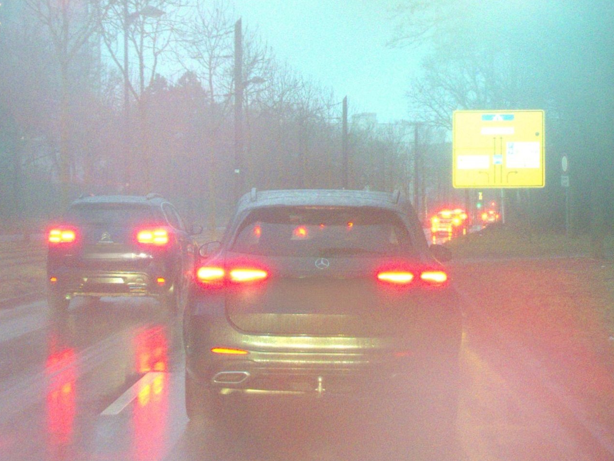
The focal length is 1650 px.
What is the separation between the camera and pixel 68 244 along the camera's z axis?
22147mm

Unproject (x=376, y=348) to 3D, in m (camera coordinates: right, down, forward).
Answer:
(0.43, 0.72, 10.13)

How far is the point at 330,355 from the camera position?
1009 cm

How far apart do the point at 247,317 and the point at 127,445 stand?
107 cm

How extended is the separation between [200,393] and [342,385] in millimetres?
869

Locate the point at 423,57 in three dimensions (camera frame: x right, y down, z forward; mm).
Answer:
(4468, -6593, 63246)

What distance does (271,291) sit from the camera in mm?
10153

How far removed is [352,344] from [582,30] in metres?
53.7

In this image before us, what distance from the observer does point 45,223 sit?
72.9ft

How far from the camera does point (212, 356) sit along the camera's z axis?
10152 mm

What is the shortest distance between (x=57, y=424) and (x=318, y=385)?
1609 mm

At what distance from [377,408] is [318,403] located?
1.19ft

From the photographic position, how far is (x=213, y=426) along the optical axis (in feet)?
32.9

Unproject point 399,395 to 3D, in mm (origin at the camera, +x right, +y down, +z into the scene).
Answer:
(570, 1002, 10094)

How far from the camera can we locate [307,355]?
10.1 m

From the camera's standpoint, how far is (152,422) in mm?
10055

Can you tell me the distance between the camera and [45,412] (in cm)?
998

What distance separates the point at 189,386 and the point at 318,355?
0.81 m
